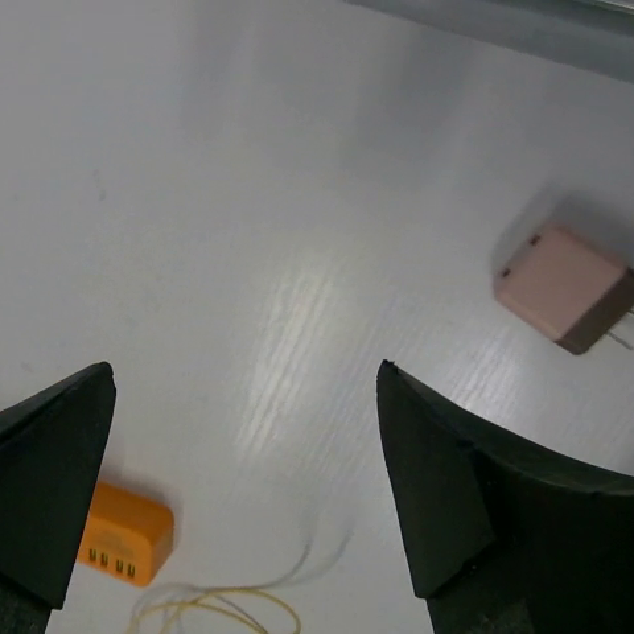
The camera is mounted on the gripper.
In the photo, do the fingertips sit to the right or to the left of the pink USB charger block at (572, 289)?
Left
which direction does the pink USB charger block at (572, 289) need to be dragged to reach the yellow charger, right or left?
Left
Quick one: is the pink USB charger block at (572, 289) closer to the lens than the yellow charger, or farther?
Closer
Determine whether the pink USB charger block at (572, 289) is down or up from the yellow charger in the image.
Up
